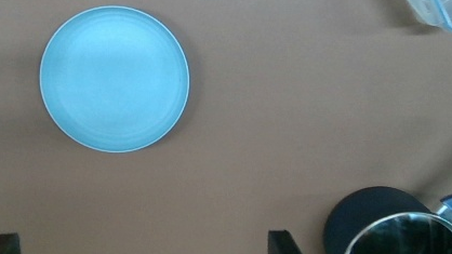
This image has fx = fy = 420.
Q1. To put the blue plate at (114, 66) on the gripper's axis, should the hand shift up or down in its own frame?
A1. up

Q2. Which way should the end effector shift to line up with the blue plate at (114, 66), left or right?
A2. left

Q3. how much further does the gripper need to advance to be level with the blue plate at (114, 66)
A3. around 41.4 centimeters

